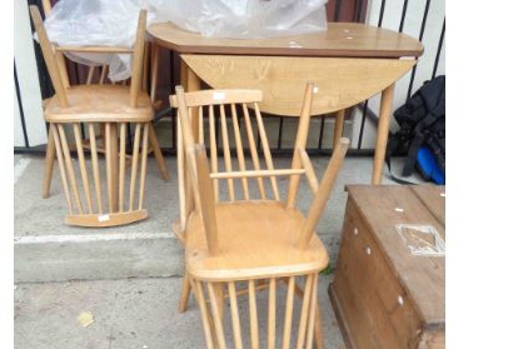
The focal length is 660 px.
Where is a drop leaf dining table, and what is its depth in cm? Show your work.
Location: (303, 63)
Opposite edges: (155, 43), (406, 73)
Size in the image = √((406 − 155)² + (73 − 43)²) = 253 px
Actual size ≈ 95.9 cm
Distance = focal length × actual size ÷ size in the image = 660 × 95.9 ÷ 253 = 250.2 cm
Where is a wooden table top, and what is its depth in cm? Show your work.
Location: (295, 43)
Opposite edges: (155, 40), (421, 43)
Size in the image = √((421 − 155)² + (43 − 40)²) = 266 px
Actual size ≈ 103.0 cm
Distance = focal length × actual size ÷ size in the image = 660 × 103.0 ÷ 266 = 255.6 cm
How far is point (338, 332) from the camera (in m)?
2.595
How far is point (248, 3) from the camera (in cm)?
265.1
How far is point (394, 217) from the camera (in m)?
2.302
